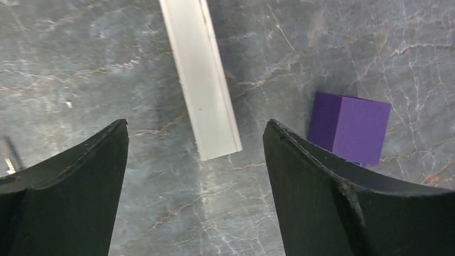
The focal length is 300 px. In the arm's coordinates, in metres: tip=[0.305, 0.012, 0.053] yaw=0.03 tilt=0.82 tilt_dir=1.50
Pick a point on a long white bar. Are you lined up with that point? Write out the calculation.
Long white bar: pixel (191, 41)
Going straight down, the gripper lands at: (193, 119)
Gap right in the image ≈ -0.001 m
Gap up in the image ≈ 0.043 m
Image right, in the arm's axes = (cos(yaw), sin(yaw)) = (cos(0.03), sin(0.03)) = (1.000, 0.030)
Image up, in the arm's axes = (-sin(yaw), cos(yaw)) = (-0.030, 1.000)
Move = gap right · image right + gap up · image up = -0.001 · (1.000, 0.030) + 0.043 · (-0.030, 1.000) = (-0.002, 0.043) m
Goal = tip + move = (0.305, 0.012) + (-0.002, 0.043) = (0.303, 0.055) m
Length of the move = √((-0.002)² + 0.043²) = 0.043 m
Lined up (within 0.02 m)? 0.043 ≥ 0.02, so no
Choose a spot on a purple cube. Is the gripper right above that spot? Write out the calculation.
Purple cube: pixel (350, 128)
Going straight down, the gripper lands at: (193, 119)
Gap right in the image ≈ 0.092 m
Gap up in the image ≈ -0.007 m
Image right, in the arm's axes = (cos(yaw), sin(yaw)) = (cos(0.03), sin(0.03)) = (1.000, 0.030)
Image up, in the arm's axes = (-sin(yaw), cos(yaw)) = (-0.030, 1.000)
Move = gap right · image right + gap up · image up = 0.092 · (1.000, 0.030) + (-0.007) · (-0.030, 1.000) = (0.092, -0.004) m
Goal = tip + move = (0.305, 0.012) + (0.092, -0.004) = (0.397, 0.008) m
Length of the move = √(0.092² + (-0.004)²) = 0.092 m
Lined up (within 0.02 m)? 0.092 ≥ 0.02, so no
